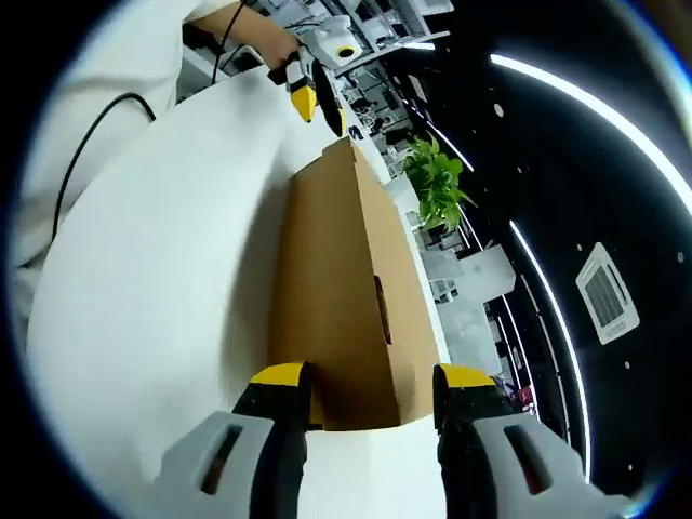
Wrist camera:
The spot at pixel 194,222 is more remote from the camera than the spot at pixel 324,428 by 30 mm.
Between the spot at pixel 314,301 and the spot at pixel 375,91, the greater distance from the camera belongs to the spot at pixel 375,91.
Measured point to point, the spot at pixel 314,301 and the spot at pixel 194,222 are 103 mm apart.
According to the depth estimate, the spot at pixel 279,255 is 201 mm from the camera.
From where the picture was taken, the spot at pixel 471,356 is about 992 mm away.
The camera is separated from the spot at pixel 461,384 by 79 mm.
